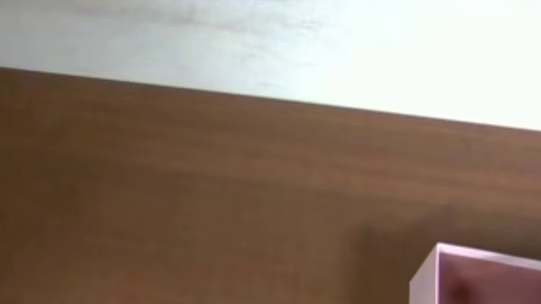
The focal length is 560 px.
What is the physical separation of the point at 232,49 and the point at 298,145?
15.8 centimetres

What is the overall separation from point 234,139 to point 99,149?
7.35 inches

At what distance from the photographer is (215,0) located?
71.7 cm

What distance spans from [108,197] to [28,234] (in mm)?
110

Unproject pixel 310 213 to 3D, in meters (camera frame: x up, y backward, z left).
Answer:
(-0.078, -0.718, -0.048)

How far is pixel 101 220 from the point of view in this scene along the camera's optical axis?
0.683 m

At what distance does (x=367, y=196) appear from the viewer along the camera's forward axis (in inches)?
29.16

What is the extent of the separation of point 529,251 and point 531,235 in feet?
0.076

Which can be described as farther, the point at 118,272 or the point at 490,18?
the point at 490,18

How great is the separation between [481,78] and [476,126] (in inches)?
3.25

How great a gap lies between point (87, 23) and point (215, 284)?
39.8 cm

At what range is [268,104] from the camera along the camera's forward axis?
2.724ft

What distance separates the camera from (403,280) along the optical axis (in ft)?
2.193

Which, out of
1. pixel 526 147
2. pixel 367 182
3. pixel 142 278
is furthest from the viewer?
pixel 526 147

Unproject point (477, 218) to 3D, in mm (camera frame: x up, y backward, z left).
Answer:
(-84, -733, -253)

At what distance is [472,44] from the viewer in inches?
28.86

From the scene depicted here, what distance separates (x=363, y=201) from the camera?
73.6 cm

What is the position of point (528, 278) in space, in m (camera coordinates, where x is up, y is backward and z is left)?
(-0.132, -0.609, -0.262)

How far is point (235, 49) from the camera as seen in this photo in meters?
0.777

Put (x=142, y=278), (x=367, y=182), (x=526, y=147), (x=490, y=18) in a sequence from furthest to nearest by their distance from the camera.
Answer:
(x=526, y=147), (x=367, y=182), (x=490, y=18), (x=142, y=278)

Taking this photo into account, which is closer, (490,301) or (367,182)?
(490,301)

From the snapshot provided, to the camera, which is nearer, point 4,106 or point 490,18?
point 490,18

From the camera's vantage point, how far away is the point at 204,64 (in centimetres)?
80.1
